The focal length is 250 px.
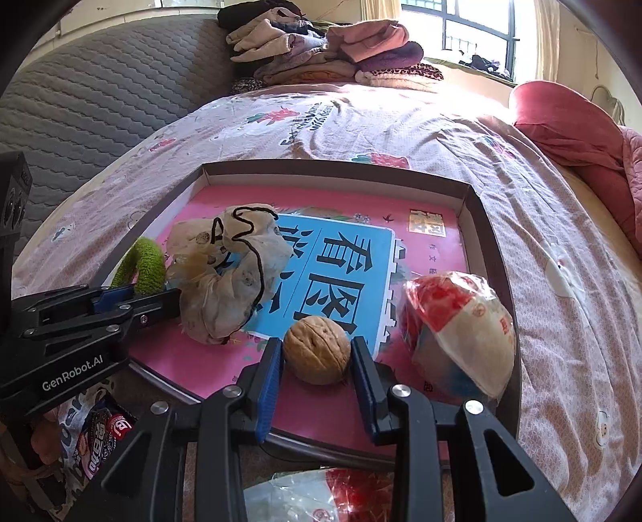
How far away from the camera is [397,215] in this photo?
0.663 ft

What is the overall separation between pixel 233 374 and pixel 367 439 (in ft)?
0.262

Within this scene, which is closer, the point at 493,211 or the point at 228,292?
the point at 228,292

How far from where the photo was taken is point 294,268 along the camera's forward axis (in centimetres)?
17.3

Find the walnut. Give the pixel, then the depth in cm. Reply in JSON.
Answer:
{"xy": [317, 349], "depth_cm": 10.8}

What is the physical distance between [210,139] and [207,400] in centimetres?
46.3

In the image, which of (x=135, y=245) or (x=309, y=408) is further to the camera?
(x=135, y=245)

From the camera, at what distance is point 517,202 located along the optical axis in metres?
0.213

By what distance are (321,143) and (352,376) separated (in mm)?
313

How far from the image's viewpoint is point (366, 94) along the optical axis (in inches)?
19.66

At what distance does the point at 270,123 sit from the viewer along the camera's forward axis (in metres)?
0.389

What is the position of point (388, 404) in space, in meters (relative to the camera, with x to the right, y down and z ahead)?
(0.024, 0.042, 0.073)

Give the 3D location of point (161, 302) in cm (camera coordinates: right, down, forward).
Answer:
(-9.5, 1.3, 12.7)

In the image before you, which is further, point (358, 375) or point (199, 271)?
point (199, 271)

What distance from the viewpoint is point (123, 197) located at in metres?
0.290

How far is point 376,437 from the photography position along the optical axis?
0.064 m

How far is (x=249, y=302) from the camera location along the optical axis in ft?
0.443

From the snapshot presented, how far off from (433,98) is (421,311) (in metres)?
0.815
